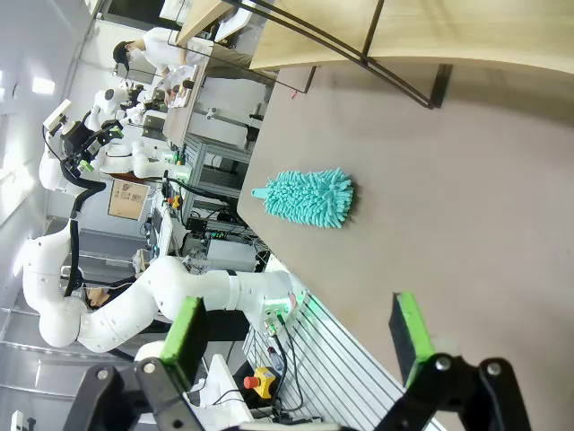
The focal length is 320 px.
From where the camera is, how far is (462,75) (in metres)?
0.40

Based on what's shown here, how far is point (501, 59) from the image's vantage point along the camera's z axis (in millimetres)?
205

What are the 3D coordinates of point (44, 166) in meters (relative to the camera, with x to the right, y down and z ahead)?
(-0.601, -0.136, 0.630)

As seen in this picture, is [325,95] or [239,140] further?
[239,140]

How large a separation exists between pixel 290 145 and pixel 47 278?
0.71m

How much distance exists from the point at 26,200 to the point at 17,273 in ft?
3.17

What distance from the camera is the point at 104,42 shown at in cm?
335.9

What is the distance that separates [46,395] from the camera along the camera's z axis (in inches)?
90.10

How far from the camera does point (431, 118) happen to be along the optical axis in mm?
448

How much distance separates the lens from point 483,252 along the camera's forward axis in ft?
1.16

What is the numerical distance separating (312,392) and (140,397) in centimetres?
82.5

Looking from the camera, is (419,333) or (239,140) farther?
(239,140)

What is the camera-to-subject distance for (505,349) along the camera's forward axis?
0.30 meters

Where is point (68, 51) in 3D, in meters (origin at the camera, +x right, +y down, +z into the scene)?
(-2.865, -2.220, 3.103)

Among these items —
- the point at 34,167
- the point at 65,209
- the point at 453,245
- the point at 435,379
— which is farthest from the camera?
the point at 65,209

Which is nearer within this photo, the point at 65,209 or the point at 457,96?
the point at 457,96

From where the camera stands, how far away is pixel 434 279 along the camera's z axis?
0.41m

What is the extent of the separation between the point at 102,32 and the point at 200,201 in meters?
3.06

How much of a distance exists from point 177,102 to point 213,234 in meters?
1.06

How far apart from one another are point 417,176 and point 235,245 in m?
2.23

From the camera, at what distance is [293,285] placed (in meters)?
0.94

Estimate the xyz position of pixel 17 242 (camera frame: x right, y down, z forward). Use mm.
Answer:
(-3484, 274, 3113)

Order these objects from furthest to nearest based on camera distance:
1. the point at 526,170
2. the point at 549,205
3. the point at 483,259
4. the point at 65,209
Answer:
1. the point at 65,209
2. the point at 483,259
3. the point at 526,170
4. the point at 549,205
